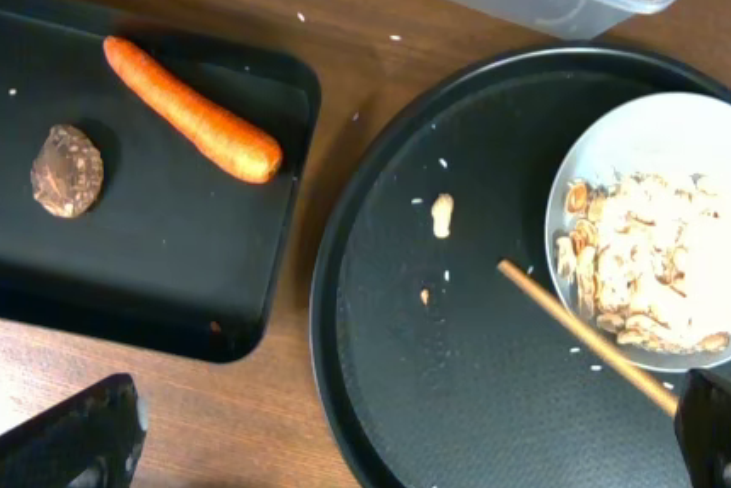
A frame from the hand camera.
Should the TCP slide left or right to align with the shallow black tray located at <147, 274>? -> left
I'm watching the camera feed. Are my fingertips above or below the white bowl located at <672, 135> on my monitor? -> below
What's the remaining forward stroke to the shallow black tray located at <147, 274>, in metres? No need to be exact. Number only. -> 0.23
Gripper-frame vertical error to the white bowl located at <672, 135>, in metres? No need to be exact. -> 0.05 down
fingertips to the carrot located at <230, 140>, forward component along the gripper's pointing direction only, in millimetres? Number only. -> 245
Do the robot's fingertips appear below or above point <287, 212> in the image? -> below
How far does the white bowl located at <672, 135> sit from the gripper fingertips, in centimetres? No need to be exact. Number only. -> 35
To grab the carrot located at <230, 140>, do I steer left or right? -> left
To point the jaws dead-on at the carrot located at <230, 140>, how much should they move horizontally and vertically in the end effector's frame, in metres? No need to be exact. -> 0.11 left and 0.04 down
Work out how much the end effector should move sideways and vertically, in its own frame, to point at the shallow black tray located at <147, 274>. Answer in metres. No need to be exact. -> 0.17 left and 0.12 down
